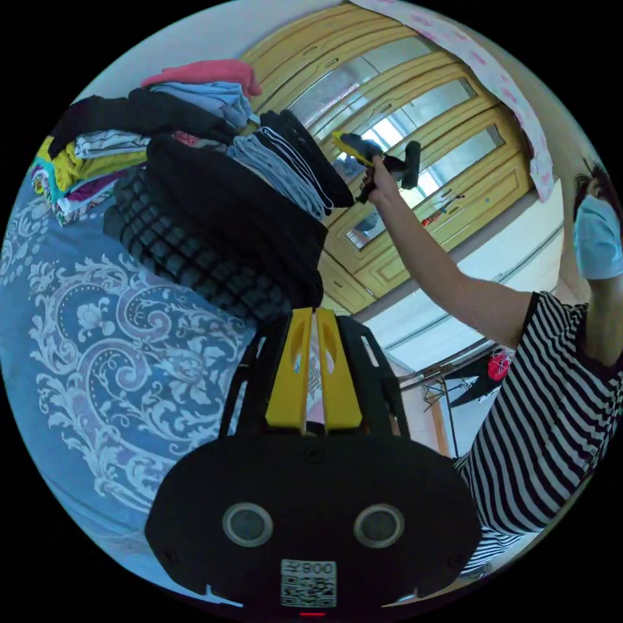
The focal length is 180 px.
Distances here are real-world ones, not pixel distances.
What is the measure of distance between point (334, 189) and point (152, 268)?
74.0 cm

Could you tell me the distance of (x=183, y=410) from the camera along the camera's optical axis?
255 millimetres

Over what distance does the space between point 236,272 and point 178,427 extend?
12.83 inches

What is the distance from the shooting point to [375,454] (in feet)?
0.15

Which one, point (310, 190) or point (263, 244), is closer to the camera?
point (263, 244)

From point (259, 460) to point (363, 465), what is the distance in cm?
3.2

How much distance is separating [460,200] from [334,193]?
1355mm

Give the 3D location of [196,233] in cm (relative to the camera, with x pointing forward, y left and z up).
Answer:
(30.2, 23.5, 16.9)

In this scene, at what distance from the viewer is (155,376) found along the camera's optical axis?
0.804 ft

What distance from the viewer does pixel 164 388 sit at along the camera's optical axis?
24.8 centimetres

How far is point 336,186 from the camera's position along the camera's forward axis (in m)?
0.68

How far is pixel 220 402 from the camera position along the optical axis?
31.3cm

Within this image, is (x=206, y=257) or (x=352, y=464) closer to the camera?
(x=352, y=464)

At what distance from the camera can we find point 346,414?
0.211 feet

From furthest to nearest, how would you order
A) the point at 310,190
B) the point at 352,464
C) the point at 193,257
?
the point at 310,190
the point at 193,257
the point at 352,464

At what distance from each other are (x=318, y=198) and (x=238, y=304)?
55.7 cm

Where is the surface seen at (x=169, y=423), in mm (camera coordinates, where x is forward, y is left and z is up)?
(225, 251, -185)

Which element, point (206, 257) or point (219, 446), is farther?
point (206, 257)

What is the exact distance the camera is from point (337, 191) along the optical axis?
691 mm

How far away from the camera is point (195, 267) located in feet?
1.08

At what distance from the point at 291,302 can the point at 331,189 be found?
58.6cm

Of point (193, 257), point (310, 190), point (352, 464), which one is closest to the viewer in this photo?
point (352, 464)

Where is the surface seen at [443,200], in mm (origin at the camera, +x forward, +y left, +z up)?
(1141, -1124, 1011)
